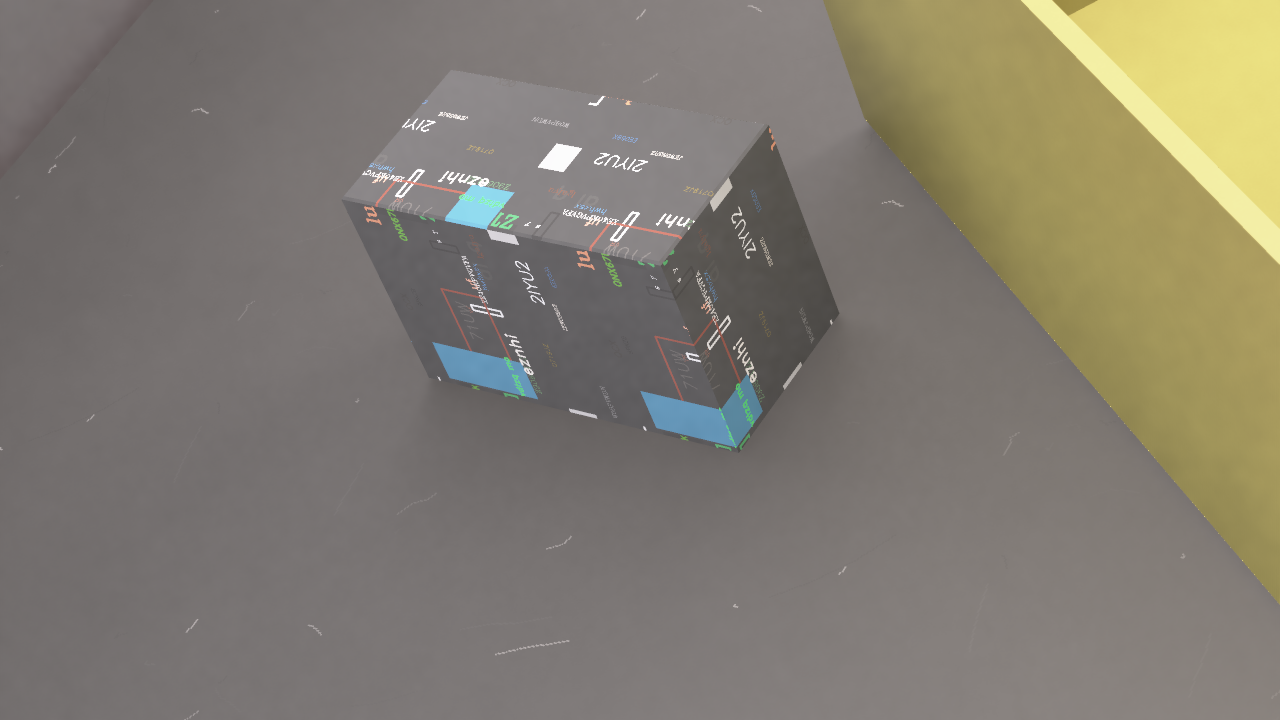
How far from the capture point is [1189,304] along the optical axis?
844mm

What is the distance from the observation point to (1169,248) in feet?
2.740

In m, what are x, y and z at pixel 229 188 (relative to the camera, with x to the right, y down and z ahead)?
(-0.144, -0.060, 1.200)

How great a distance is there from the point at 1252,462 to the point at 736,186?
19.7cm

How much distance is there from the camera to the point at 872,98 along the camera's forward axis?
3.558 ft

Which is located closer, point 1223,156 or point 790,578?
point 790,578

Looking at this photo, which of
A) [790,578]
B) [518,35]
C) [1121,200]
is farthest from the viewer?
[518,35]

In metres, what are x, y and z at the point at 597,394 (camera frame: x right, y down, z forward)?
(-0.013, 0.010, 1.041)

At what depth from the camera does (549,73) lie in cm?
118.9

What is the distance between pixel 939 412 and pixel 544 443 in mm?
126

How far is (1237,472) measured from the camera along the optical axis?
34.74 inches

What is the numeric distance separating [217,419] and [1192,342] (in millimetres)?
373

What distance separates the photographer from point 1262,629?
910 mm

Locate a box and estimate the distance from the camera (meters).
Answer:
(596, 255), 0.985 meters

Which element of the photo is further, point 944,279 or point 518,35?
point 518,35

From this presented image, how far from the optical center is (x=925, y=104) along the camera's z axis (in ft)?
3.331

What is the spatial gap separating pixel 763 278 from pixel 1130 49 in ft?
0.529

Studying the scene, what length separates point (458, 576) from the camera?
3.350 feet
